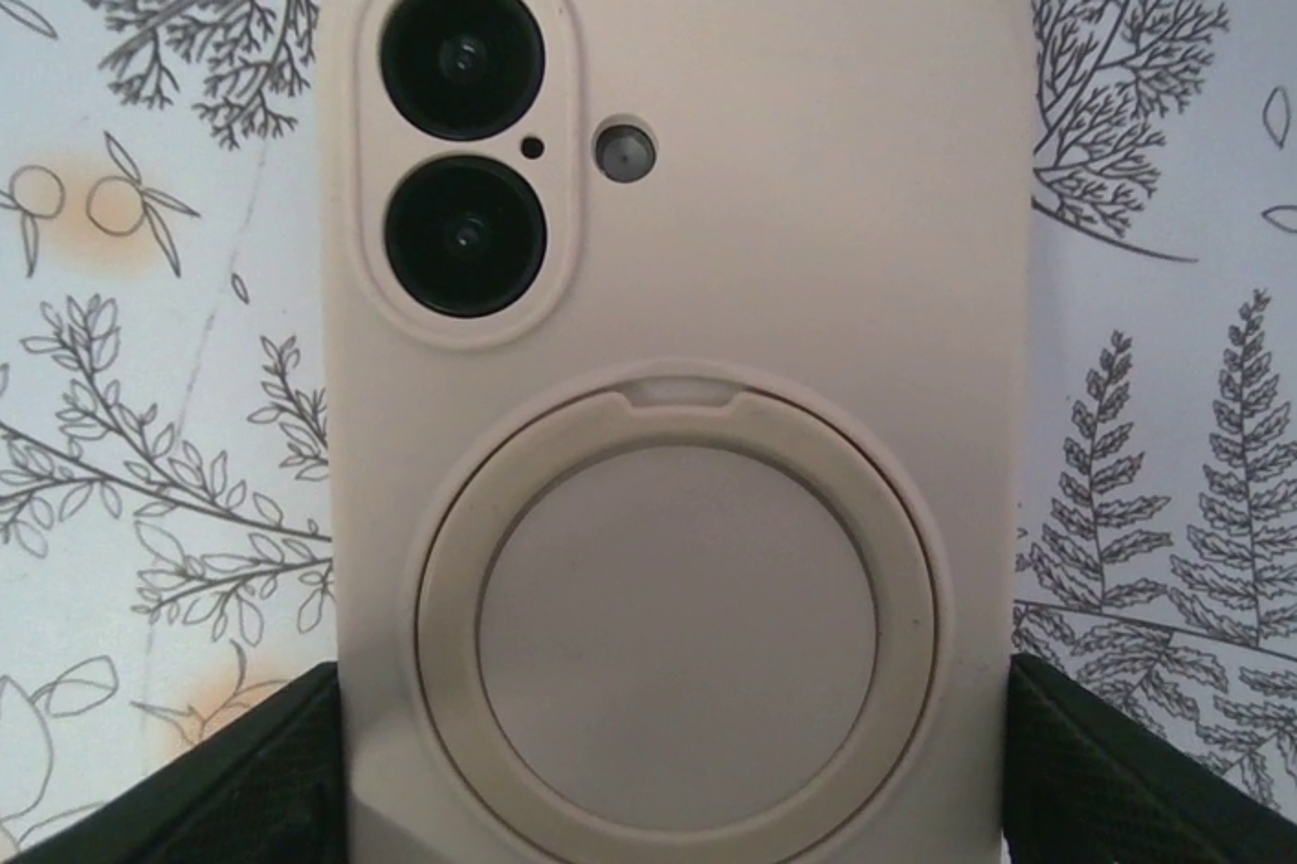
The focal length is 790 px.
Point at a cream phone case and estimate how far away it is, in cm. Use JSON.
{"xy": [674, 455], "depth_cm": 8.5}
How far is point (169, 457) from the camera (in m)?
0.094
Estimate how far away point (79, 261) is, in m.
0.092
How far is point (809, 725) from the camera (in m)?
0.087
